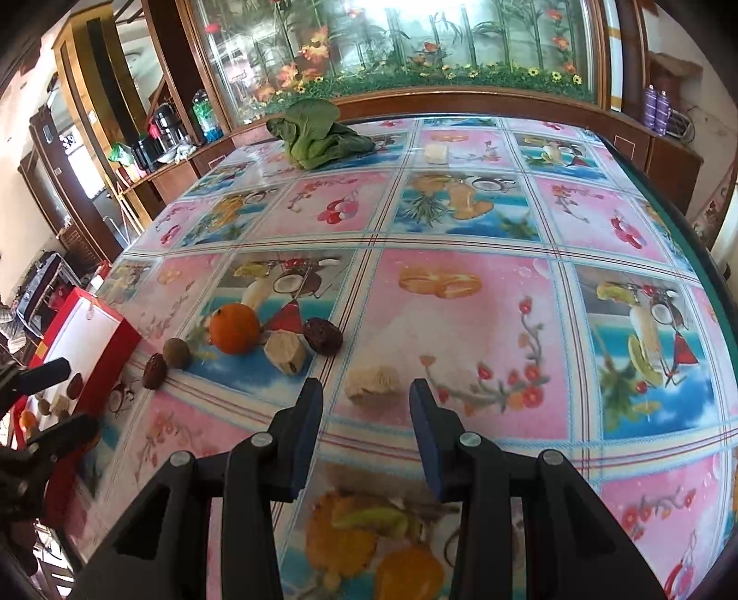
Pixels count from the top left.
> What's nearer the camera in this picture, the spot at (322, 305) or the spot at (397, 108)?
I'd say the spot at (322, 305).
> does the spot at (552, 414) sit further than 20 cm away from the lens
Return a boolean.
false
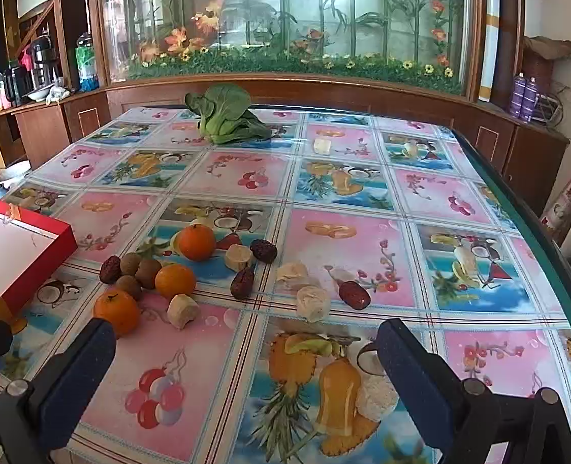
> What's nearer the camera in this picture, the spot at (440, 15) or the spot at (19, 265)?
I'd say the spot at (19, 265).
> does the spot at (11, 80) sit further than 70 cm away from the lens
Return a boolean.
true
